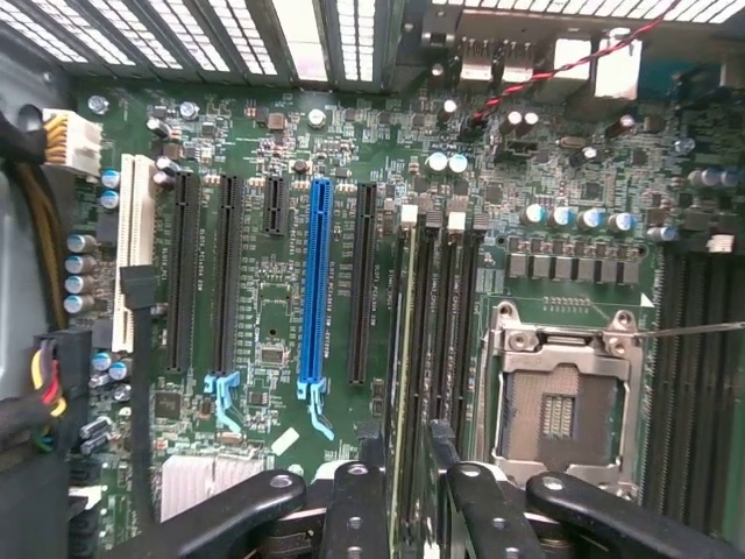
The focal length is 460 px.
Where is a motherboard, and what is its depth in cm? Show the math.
Location: (368, 259)
Opposite edges: (71, 313), (655, 325)
Span in the image = sqrt((655 - 71)**2 + (325 - 313)**2) = 584 px
Actual span ~ 27.0 cm
Depth = focal length * actual span / span in the image = 460 * 27.0 / 584 = 21.3 cm
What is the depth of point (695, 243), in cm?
19.6
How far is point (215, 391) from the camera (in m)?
0.204
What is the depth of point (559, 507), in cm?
9.1
